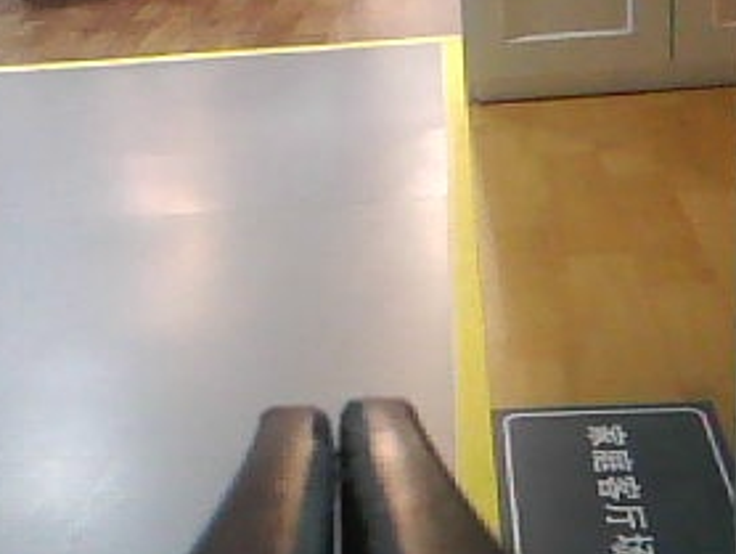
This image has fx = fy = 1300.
Question: checking depth order, point (250, 507) or point (287, 316) nearer the camera?
Answer: Point (250, 507), it seems.

Question: checking depth order, point (46, 86) or point (623, 149) nearer the camera?
Answer: Point (623, 149), it seems.

Question: i need the depth for point (679, 189)
Report lengths in m. No need to be exact.
Answer: 2.4m.

Question: Please tell me the depth of point (191, 287) as seen from the camera. Report lengths in m. No need to be exact.
Answer: Looks like 2.2m.

Question: Point (679, 189) is how far from point (250, 507), in m? No need to be exact.
Answer: Roughly 2.4m in a straight line.

Question: Depth estimate for point (289, 200), please. Report lengths in m. No need to be exact.
Answer: 2.5m or so.

Question: If I drew a straight line from point (46, 86) to point (289, 200), how long would it be, in m? No need to be exact.
Answer: My estimate is 1.1m.

Question: Work out how far point (623, 149) is from point (191, 287). Report lengths in m. No need to be exact.
Answer: approx 0.9m

